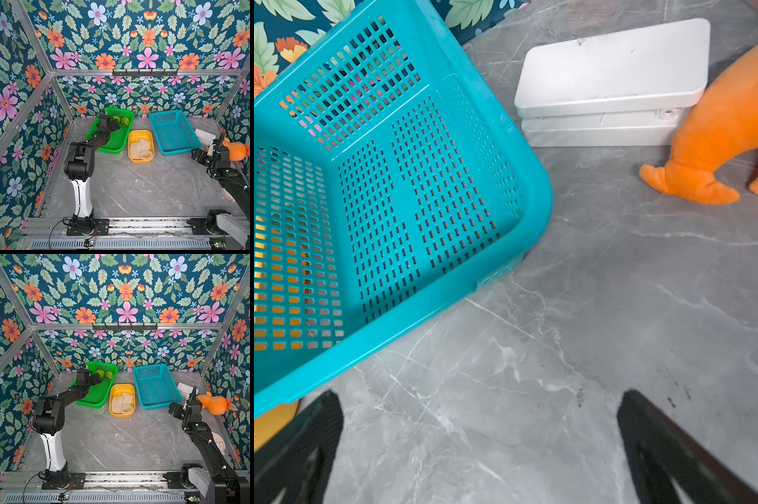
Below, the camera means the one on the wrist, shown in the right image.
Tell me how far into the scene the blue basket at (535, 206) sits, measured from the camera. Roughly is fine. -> Roughly 6 inches.
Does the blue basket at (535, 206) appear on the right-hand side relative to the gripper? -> yes
